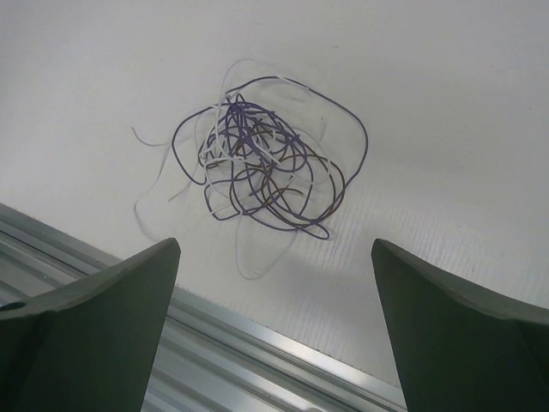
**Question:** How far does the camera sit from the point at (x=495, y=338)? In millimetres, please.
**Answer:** From where the picture was taken, the point at (x=495, y=338) is about 67 millimetres away.

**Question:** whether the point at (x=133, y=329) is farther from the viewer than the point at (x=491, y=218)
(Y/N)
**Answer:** N

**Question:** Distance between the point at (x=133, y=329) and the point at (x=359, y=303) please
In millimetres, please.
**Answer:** A straight line from the point at (x=133, y=329) to the point at (x=359, y=303) would be 230 millimetres long.

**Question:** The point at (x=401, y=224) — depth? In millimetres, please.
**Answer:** The camera sees the point at (x=401, y=224) at a depth of 298 millimetres.

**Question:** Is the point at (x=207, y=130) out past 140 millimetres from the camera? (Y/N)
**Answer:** Y

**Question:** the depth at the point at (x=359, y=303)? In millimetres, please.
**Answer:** The point at (x=359, y=303) sits 297 millimetres from the camera.

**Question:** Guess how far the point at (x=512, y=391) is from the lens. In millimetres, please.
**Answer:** The depth of the point at (x=512, y=391) is 65 millimetres.

